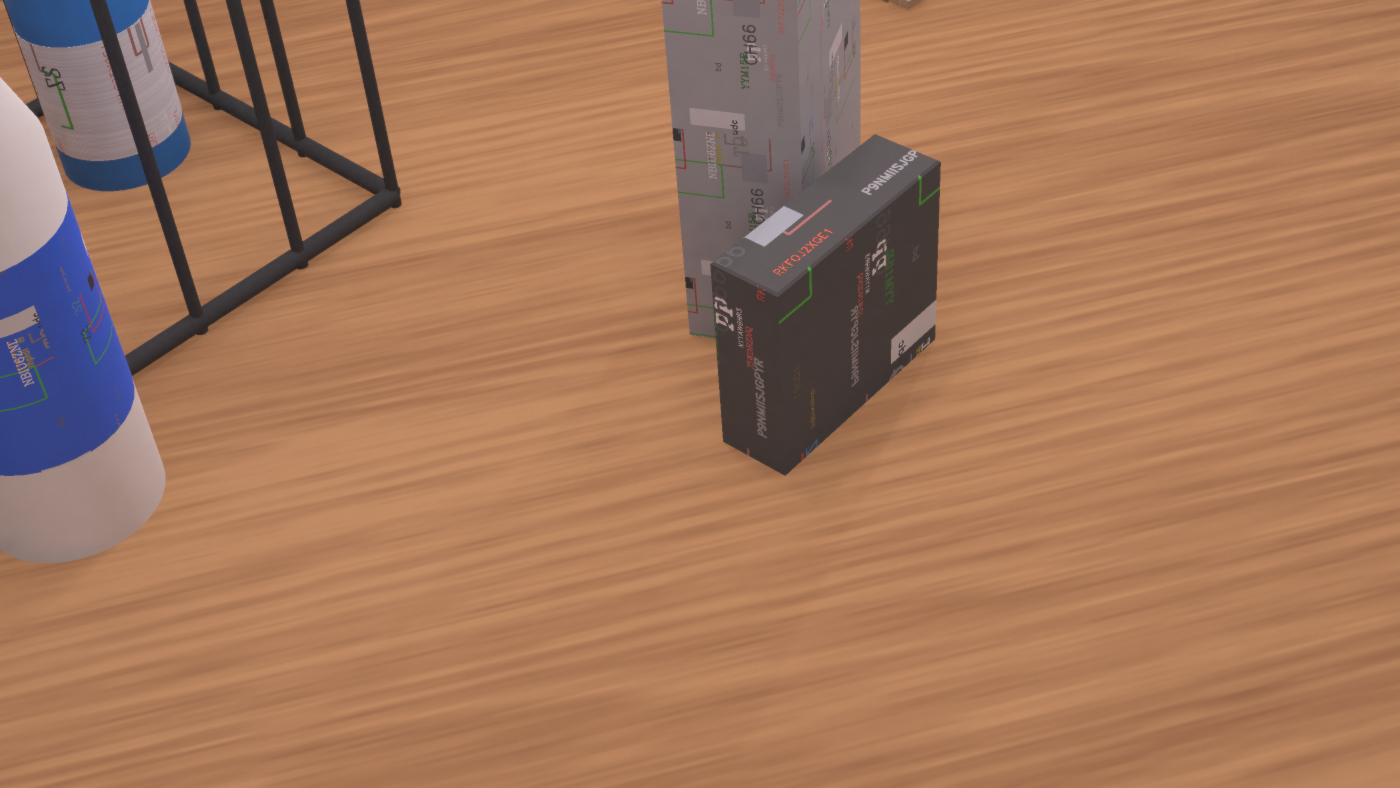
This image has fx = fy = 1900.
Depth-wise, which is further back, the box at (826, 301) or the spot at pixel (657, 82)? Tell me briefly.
The spot at pixel (657, 82) is deeper.

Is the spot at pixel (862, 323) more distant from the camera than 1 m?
no

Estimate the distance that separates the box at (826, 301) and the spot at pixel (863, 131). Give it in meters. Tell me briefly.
Around 0.185 m.

